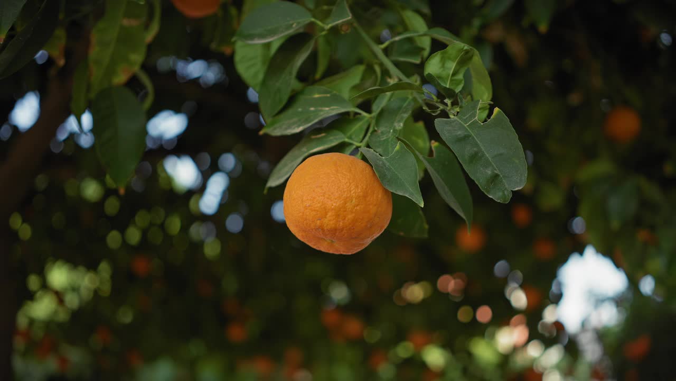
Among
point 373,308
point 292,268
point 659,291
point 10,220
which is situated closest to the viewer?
point 10,220

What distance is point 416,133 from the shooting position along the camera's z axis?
83 cm

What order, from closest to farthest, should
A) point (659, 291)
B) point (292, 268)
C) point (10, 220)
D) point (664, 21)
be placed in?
point (664, 21) → point (10, 220) → point (659, 291) → point (292, 268)

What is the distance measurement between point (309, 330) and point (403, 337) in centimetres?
64

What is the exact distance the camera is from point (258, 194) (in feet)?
8.16

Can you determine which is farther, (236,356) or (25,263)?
(236,356)

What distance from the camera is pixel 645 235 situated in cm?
172

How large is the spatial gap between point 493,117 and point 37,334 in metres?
4.04

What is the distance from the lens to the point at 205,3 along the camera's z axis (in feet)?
3.18

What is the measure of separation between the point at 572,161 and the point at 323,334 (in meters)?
2.50

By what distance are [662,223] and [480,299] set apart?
1603mm

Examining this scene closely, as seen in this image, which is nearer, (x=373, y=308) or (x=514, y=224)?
(x=514, y=224)

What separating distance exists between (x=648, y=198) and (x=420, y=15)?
3.30ft

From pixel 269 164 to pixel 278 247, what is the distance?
64cm

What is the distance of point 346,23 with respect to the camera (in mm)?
877

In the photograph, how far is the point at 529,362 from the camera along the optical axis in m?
3.91

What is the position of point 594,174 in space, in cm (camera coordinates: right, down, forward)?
(75, -5, 162)

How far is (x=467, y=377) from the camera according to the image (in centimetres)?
384

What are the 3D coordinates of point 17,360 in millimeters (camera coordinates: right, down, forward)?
(-3958, 2088, 6820)

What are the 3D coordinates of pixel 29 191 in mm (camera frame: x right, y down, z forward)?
(-1345, 6, 2412)

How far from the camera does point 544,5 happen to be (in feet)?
4.00

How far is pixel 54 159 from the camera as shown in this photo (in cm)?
227

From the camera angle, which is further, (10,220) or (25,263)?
(25,263)
